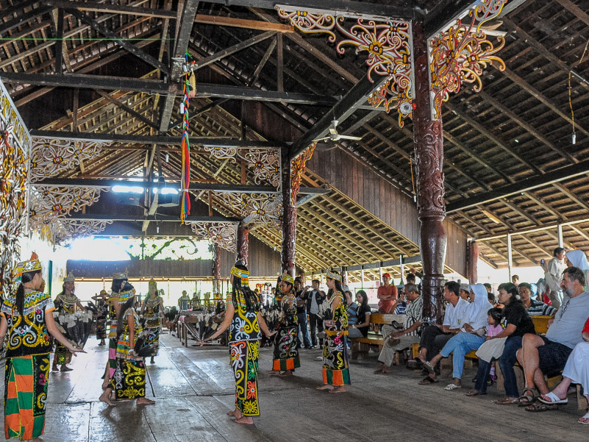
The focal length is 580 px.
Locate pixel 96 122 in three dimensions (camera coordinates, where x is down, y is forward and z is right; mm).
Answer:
(-2549, 15092, -5113)

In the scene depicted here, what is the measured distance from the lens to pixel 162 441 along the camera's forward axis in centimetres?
395

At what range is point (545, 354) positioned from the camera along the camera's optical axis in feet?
15.8

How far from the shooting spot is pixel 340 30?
22.0ft

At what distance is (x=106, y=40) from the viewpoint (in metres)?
11.3

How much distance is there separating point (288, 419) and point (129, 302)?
6.42 ft

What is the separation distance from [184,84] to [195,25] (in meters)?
3.56

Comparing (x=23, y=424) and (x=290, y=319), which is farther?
(x=290, y=319)

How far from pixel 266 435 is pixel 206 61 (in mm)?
6644

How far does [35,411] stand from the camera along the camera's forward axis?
403 cm

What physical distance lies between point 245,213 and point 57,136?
15.4ft

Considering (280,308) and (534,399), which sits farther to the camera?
(280,308)

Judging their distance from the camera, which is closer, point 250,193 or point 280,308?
point 280,308

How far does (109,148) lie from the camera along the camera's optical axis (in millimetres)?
15012

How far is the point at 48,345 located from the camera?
4131mm

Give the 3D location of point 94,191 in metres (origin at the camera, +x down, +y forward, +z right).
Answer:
(-0.73, 14.47, -4.96)

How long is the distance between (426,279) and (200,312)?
9643 mm

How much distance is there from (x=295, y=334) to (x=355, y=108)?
386 cm

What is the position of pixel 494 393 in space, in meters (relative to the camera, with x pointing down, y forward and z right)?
(1.66, 5.60, 1.93)

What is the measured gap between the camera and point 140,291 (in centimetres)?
2621

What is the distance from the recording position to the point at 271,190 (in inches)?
549

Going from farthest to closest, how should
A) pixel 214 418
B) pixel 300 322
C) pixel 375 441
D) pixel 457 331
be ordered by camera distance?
1. pixel 300 322
2. pixel 457 331
3. pixel 214 418
4. pixel 375 441

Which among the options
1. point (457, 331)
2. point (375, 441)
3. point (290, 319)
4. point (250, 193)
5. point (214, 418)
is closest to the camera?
point (375, 441)
